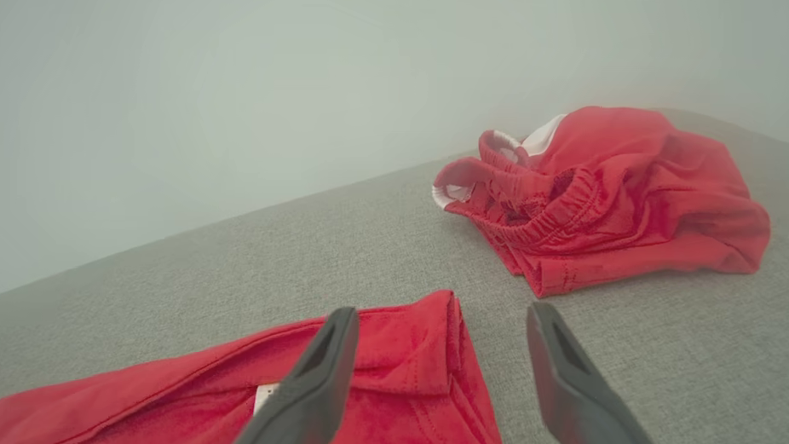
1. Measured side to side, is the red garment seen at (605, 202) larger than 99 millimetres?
Yes
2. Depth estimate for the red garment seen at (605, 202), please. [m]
Estimated at 0.224 metres.
